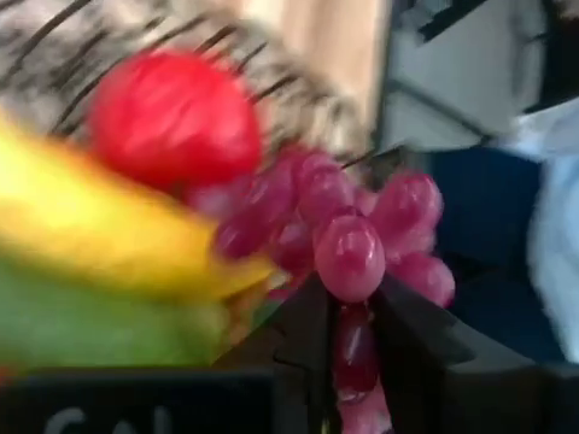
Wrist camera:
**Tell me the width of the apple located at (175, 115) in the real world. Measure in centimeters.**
7.0

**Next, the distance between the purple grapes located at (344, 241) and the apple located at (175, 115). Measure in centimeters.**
11.1

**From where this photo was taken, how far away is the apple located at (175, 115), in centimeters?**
16.0

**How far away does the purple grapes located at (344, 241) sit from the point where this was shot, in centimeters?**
8.2

